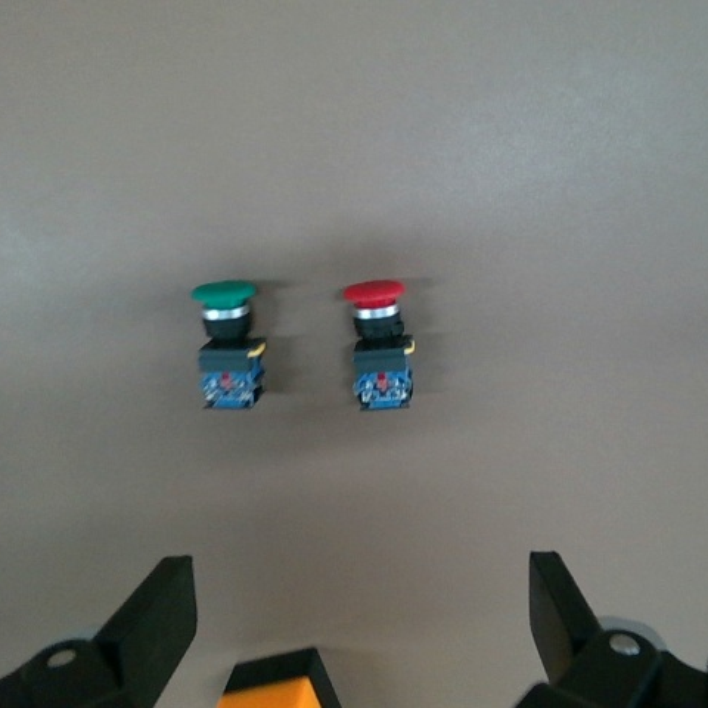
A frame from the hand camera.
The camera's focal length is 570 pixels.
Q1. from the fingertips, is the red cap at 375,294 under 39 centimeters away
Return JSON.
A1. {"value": true}

